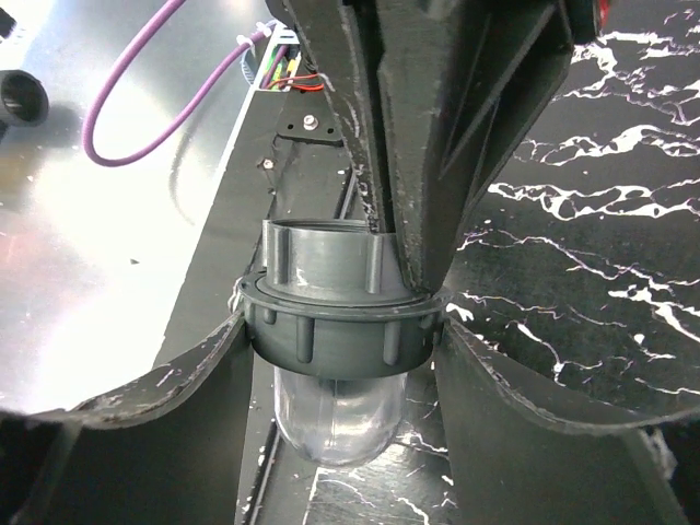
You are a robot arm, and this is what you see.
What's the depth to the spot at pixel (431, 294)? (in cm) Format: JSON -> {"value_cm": 12.8}
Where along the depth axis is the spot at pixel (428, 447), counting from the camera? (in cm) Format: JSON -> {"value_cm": 29.8}
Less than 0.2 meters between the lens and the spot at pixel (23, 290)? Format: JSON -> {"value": false}
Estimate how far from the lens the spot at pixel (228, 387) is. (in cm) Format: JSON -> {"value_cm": 11.1}
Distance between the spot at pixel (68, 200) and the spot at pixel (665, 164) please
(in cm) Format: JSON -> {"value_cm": 54.4}
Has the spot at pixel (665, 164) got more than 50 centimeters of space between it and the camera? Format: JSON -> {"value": false}
